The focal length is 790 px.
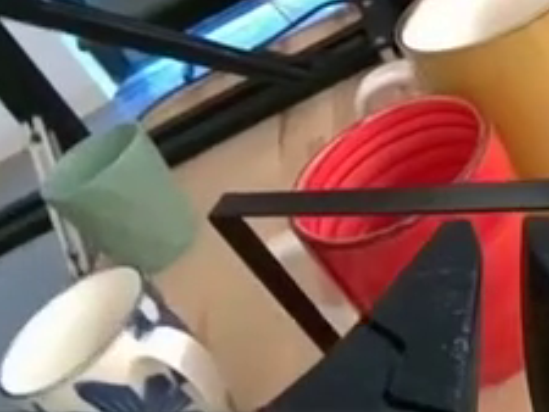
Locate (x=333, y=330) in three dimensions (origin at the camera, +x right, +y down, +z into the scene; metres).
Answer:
(0.025, 0.049, 0.326)

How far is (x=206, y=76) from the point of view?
91.8 cm

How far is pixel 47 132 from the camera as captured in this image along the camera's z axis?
779mm

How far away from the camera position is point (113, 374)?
40.4 centimetres

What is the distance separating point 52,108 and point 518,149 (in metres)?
0.543

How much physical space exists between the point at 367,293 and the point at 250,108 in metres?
0.513

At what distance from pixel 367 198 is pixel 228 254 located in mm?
394

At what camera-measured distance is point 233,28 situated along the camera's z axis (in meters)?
1.042

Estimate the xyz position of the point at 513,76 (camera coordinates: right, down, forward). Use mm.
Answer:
(98, -53, 311)

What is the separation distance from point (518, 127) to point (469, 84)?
0.030 m

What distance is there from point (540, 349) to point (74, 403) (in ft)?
1.147

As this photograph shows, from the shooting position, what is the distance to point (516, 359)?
1.056ft

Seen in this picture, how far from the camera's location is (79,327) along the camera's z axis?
0.451m

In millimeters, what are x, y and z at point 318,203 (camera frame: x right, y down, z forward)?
(14, -1, 250)

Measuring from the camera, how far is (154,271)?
662mm

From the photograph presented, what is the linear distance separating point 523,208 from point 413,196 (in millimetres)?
37

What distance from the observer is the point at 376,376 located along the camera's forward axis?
0.211 ft

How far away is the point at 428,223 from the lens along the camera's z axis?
26.7 cm
